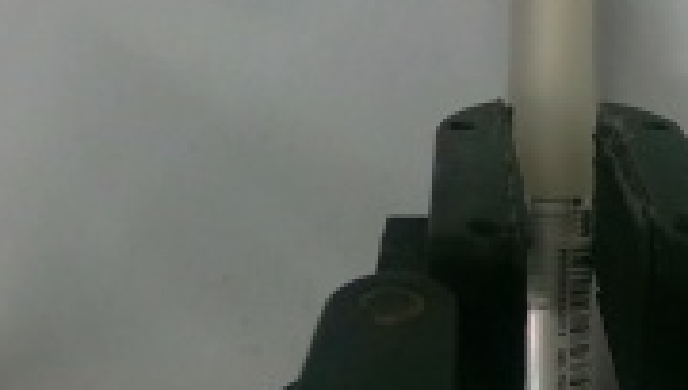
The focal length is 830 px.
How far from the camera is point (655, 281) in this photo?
0.221 feet

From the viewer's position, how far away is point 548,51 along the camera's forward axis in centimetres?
8.5

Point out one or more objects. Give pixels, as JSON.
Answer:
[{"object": "clear pen", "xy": [552, 28]}]

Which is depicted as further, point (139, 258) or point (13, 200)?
point (13, 200)

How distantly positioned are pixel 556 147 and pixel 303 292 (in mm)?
73

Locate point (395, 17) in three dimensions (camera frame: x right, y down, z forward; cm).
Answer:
(0.9, -3.0, 13.8)

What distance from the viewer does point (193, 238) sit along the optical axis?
0.167 meters

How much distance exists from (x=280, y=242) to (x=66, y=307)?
0.062 meters

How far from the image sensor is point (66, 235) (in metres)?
0.191

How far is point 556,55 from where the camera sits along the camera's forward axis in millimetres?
85

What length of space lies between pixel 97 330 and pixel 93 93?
0.163 feet

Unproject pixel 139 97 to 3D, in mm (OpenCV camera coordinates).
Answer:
(-41, -20, 178)

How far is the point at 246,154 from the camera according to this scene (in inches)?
6.25

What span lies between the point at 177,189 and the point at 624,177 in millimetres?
110

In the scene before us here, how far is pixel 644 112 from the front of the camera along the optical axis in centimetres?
10.8

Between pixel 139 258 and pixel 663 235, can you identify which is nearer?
pixel 663 235

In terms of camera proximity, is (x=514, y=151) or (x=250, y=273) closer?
(x=514, y=151)

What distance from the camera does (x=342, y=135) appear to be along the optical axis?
14.5cm
